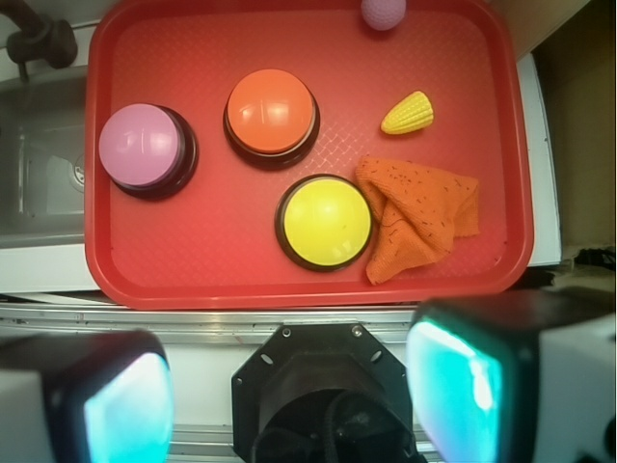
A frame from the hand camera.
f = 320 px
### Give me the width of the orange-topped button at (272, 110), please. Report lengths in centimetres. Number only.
7.6

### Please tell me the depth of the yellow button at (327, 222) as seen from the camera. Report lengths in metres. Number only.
0.259

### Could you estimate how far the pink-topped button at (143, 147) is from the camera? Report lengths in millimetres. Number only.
259

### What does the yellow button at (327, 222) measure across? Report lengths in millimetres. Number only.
81

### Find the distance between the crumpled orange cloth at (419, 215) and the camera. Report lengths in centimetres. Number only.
25.4

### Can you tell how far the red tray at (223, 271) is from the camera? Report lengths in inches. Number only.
11.3

